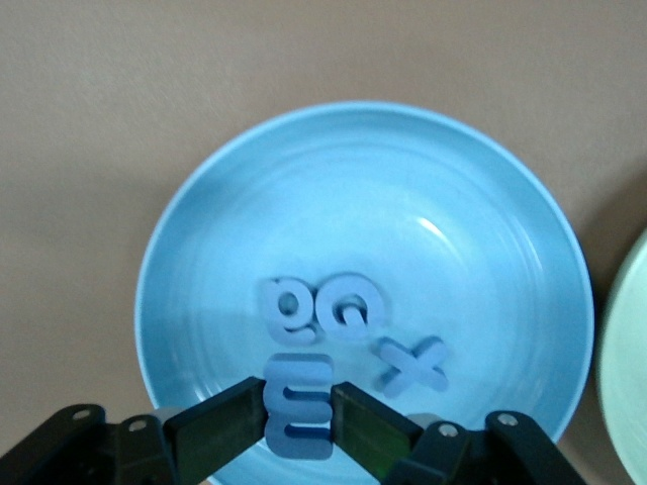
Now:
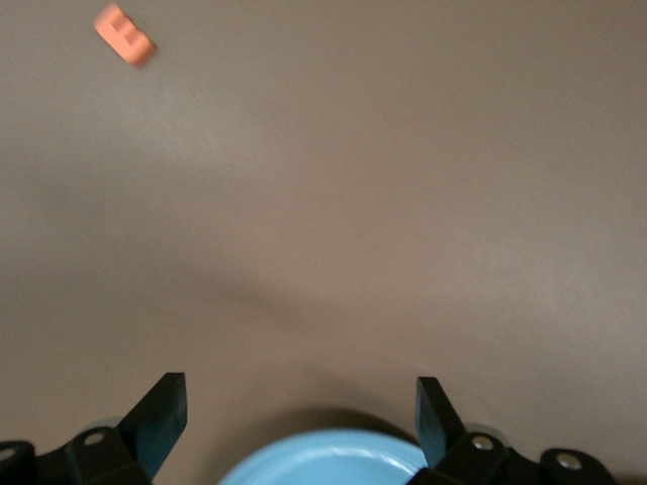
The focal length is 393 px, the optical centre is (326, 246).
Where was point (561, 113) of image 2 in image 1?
out of view
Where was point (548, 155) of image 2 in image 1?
out of view
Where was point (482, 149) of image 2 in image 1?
out of view
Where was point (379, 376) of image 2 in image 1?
[360, 62]
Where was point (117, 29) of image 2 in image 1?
out of view
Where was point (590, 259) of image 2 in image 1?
out of view
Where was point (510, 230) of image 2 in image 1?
out of view
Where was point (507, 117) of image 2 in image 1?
out of view
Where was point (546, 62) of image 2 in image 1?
out of view
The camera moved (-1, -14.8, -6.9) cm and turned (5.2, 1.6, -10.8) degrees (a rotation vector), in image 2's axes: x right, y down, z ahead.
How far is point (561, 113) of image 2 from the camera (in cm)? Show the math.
Same point in image 1: out of view, so can't triangulate
Depth ≈ 24.3 cm
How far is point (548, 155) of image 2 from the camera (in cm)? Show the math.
Same point in image 1: out of view, so can't triangulate
Depth ≈ 24.4 cm
